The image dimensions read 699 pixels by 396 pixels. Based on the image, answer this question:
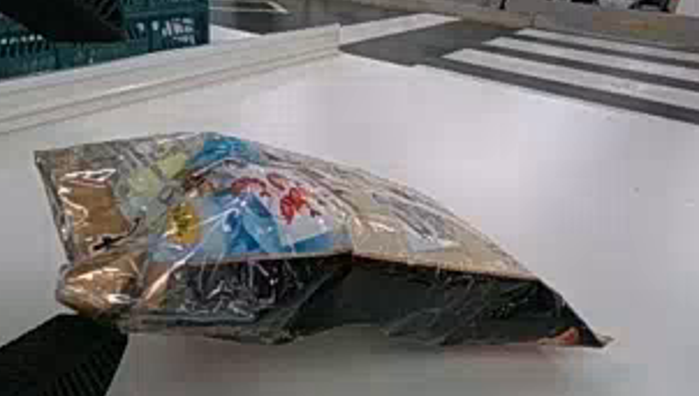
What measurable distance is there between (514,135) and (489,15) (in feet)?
20.85

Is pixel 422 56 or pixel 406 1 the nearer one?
pixel 422 56

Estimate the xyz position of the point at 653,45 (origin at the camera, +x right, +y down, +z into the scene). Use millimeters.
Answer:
(3264, -1652, 5556)

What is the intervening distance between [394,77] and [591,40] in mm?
5778

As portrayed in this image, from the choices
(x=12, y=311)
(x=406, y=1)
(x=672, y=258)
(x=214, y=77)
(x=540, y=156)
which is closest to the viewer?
(x=12, y=311)

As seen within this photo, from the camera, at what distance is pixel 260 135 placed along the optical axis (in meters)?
0.45

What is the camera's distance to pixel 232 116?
49.3 centimetres

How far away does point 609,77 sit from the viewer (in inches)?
160.24

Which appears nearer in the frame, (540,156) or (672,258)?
(672,258)

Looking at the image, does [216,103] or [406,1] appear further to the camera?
[406,1]

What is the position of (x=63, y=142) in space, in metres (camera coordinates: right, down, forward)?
(-0.241, -0.047, 0.403)

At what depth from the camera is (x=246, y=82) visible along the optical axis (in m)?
0.60

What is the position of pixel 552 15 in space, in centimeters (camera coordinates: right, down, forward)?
(254.2, -231.5, 641.9)

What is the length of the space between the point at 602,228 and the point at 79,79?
0.45 meters

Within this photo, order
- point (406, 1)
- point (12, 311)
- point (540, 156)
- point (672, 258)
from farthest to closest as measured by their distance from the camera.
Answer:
point (406, 1)
point (540, 156)
point (672, 258)
point (12, 311)

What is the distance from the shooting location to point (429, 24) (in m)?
5.90

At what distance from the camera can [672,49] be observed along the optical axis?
17.782ft

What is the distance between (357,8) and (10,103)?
22.510 ft

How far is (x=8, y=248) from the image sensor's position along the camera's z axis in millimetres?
267

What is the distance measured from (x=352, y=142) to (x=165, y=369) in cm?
28.4

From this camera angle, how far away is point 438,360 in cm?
23.0

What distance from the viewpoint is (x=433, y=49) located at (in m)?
4.55

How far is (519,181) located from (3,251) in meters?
0.35
